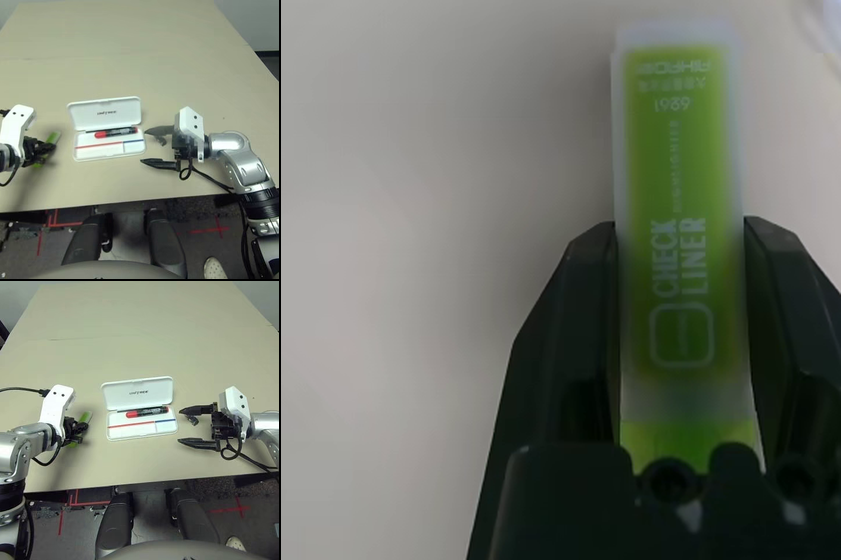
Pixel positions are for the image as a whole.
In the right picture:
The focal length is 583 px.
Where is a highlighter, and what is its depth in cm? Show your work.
Location: (673, 189)
Opposite edges: (620, 252), (743, 243)
Apparent size = √((743 − 620)² + (252 − 243)²) = 123 px
Physical size ≈ 2.4 cm
Distance = focal length × physical size / apparent size = 583 × 2.4 / 123 = 11.4 cm
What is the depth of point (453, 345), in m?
0.158
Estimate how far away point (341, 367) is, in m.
0.158
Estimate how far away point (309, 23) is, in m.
0.163
